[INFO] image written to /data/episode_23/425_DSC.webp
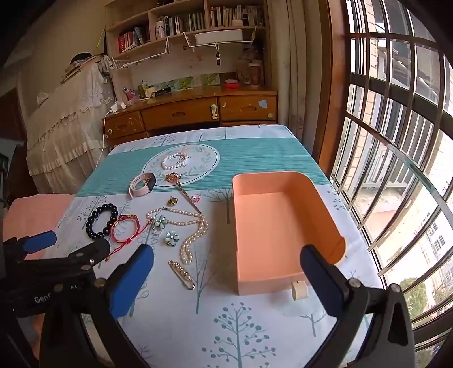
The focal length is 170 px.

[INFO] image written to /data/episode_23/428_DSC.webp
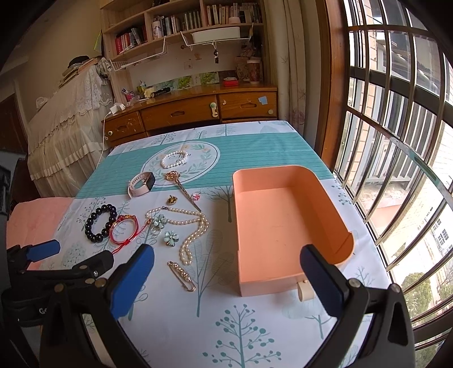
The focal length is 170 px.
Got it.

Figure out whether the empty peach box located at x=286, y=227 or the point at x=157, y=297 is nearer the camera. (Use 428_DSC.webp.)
point at x=157, y=297

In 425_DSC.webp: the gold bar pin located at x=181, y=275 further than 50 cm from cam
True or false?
False

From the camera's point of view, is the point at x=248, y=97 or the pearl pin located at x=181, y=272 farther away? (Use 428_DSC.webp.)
point at x=248, y=97

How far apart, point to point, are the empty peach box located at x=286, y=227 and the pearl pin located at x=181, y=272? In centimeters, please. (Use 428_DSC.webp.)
15.4

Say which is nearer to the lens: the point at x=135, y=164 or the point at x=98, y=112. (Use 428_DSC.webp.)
point at x=135, y=164

